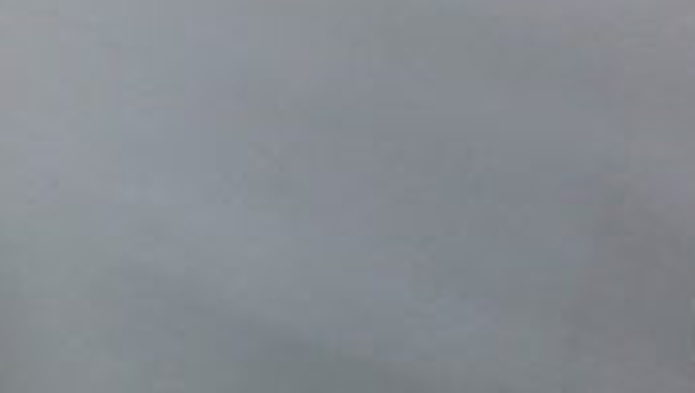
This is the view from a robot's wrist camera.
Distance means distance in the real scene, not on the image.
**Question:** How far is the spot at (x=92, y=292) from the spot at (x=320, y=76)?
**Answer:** 0.058 m

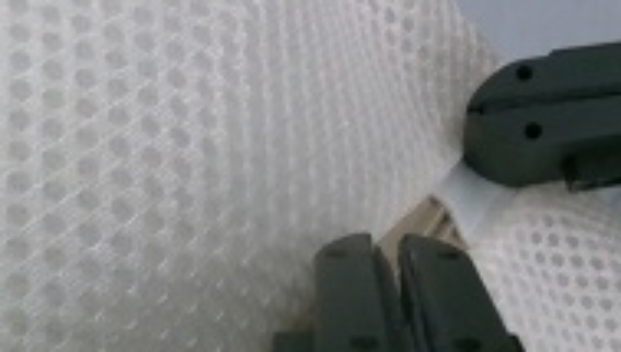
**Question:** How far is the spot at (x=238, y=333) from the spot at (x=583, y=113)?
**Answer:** 0.073 m

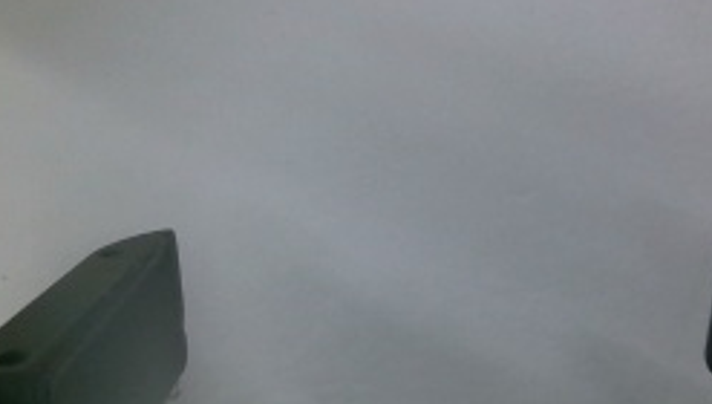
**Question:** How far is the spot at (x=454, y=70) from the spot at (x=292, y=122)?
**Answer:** 0.042 m

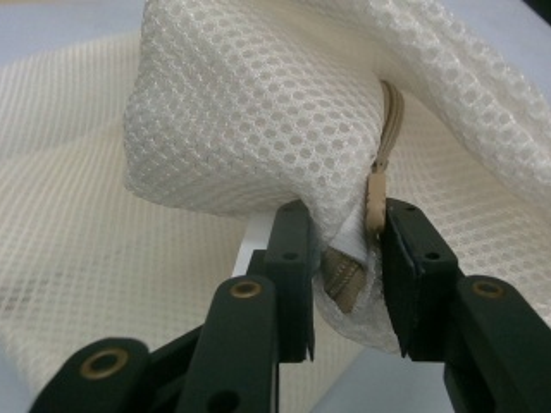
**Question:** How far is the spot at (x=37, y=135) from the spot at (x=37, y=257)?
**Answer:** 0.076 m

